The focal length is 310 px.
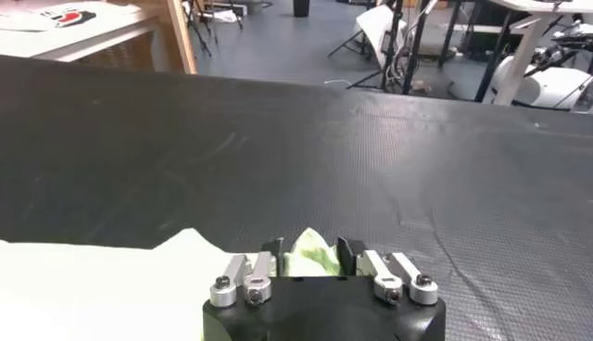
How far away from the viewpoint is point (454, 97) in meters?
2.356

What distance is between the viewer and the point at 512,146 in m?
0.346

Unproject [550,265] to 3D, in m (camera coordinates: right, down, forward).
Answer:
(0.186, 0.066, 0.222)

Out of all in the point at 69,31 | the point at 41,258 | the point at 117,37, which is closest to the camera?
the point at 41,258

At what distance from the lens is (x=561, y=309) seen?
0.197 m

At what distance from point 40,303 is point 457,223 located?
0.309 metres

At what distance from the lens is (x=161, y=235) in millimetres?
241

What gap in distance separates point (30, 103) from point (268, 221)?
406 millimetres

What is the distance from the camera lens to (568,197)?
28.0 cm

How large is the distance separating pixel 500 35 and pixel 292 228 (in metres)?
2.143

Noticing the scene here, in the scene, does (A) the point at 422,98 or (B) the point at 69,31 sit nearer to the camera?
(A) the point at 422,98

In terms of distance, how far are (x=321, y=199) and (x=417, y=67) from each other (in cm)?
300.8

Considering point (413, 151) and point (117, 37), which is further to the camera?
point (117, 37)

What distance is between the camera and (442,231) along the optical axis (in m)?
0.248

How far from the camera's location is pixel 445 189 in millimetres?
287

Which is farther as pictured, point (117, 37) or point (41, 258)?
point (117, 37)

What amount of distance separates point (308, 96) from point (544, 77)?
7.977ft

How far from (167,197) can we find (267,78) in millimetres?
2541

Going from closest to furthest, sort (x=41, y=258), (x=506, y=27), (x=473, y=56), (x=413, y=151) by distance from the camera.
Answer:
(x=41, y=258), (x=413, y=151), (x=506, y=27), (x=473, y=56)

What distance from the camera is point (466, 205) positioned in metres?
0.271

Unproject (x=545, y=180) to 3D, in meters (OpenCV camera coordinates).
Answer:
(0.244, 0.004, 0.299)

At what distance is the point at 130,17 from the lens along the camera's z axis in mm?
883

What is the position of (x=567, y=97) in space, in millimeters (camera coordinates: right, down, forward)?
(1859, -538, 2086)
